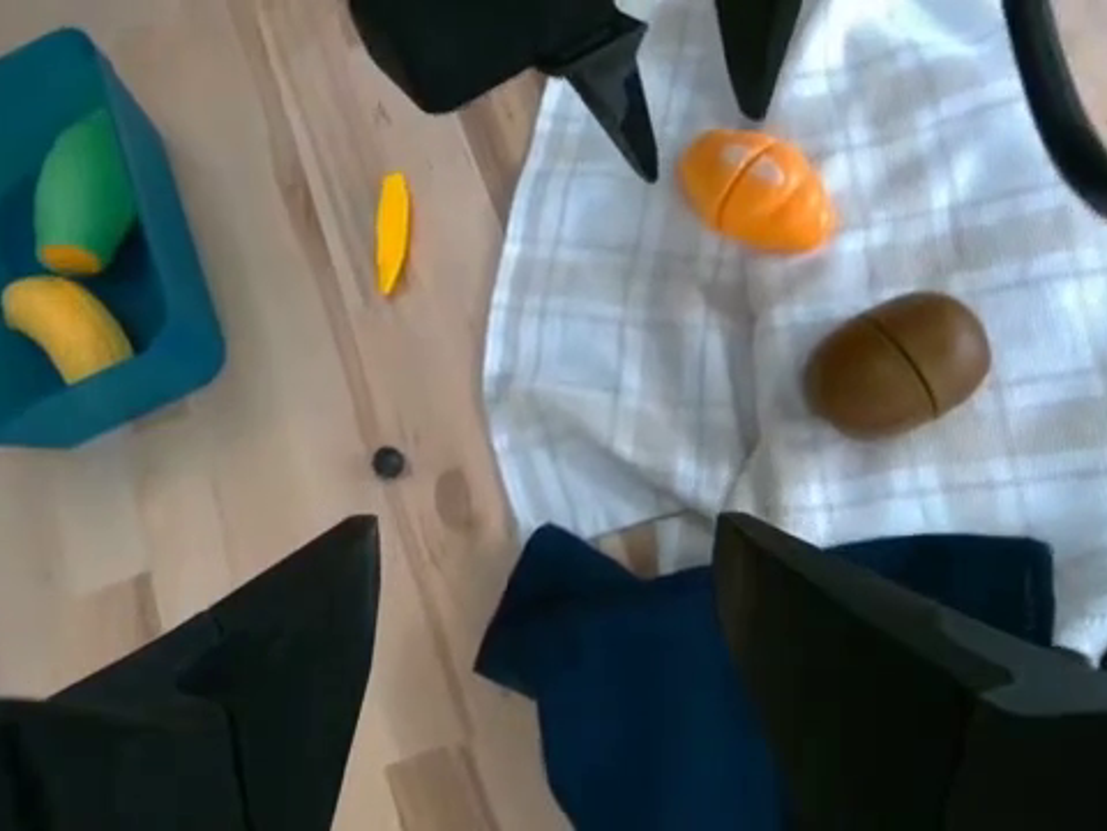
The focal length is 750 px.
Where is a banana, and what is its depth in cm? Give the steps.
Location: (58, 312)
Edges: (42, 348), (94, 296)
Span in the image = sqrt((94 - 42)^2 + (348 - 296)^2) = 74 px
Actual span: about 3.5 cm
Distance = focal length * actual span / span in the image = 750 * 3.5 / 74 = 35.5 cm
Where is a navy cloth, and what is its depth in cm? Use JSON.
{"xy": [600, 645], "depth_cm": 28.0}
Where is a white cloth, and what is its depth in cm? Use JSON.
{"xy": [658, 326], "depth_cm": 34.8}
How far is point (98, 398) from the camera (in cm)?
33.9
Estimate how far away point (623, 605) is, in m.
0.286
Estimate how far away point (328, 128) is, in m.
0.407
